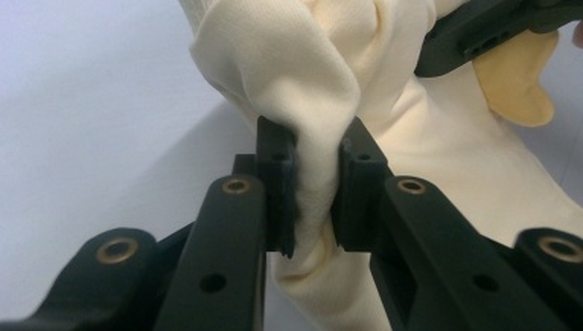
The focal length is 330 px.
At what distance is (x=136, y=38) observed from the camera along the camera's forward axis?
0.18 meters

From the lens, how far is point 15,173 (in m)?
0.13

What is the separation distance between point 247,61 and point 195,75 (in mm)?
95

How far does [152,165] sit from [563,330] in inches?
5.76

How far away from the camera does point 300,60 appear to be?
9.1 cm

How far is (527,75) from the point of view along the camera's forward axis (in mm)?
157

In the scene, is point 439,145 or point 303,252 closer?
point 303,252

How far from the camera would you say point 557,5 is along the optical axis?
11.9cm

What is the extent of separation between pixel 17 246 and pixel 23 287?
1.6 cm

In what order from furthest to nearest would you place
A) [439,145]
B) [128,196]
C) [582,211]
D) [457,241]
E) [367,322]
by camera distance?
[582,211] > [439,145] > [128,196] > [367,322] > [457,241]

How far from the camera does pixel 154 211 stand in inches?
5.55

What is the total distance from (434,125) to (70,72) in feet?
0.59

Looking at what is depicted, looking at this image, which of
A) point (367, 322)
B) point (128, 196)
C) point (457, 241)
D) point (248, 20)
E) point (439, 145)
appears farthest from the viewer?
point (439, 145)

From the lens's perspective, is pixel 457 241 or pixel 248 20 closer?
pixel 457 241

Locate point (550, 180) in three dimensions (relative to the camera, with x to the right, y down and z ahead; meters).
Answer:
(0.154, 0.009, 0.199)

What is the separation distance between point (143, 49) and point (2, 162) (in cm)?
8.4

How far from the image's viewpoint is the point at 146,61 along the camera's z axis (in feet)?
0.56

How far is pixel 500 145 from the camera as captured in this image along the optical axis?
18.6cm

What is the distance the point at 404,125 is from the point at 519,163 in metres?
0.09

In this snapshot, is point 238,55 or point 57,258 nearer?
point 238,55

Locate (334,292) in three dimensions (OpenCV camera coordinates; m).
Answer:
(0.014, 0.042, 0.110)

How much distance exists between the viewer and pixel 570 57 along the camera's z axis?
264 mm

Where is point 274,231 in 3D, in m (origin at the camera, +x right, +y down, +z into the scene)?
(-0.005, 0.017, 0.088)
